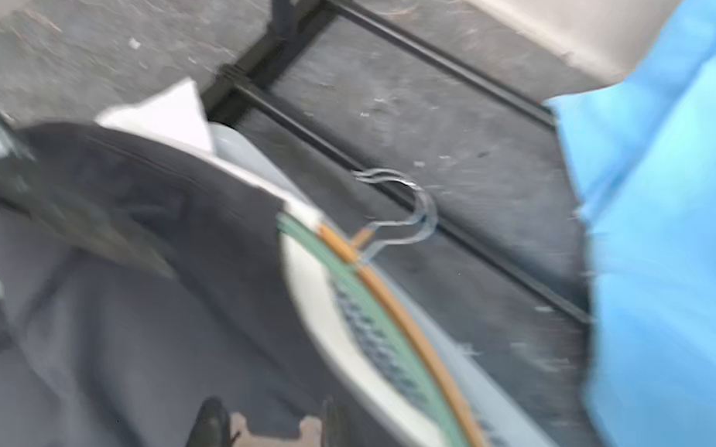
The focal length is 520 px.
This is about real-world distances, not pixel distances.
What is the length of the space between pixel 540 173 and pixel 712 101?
5.82 inches

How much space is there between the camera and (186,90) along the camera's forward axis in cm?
36.3

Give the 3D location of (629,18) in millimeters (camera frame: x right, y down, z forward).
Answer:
(282, -204, 563)

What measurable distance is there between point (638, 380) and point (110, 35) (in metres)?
0.563

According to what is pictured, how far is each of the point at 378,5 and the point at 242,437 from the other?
1.906 ft

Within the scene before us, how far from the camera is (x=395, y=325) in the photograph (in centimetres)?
31.6

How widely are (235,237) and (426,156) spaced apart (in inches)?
9.87

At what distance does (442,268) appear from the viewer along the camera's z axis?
0.465 meters

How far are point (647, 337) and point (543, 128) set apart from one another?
209mm

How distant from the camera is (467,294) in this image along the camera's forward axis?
0.460m

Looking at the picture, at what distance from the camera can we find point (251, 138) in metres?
0.492

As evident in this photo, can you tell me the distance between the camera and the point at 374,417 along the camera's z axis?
1.011ft

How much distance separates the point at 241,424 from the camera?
9.3cm

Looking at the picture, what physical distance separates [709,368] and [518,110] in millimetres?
251

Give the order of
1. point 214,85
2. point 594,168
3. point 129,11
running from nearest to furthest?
point 214,85
point 594,168
point 129,11

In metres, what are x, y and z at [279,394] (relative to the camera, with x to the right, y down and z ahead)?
(-0.045, 0.084, 0.294)

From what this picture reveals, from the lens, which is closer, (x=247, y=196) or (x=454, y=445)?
(x=454, y=445)

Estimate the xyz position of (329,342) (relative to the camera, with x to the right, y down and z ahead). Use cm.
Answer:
(-2.0, 6.4, 32.6)

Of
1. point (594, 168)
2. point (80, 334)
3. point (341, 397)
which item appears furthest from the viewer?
point (594, 168)

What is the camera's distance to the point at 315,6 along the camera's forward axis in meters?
0.537

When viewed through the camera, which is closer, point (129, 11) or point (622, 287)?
point (622, 287)

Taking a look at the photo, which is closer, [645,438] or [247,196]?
[247,196]

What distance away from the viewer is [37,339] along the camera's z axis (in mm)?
266
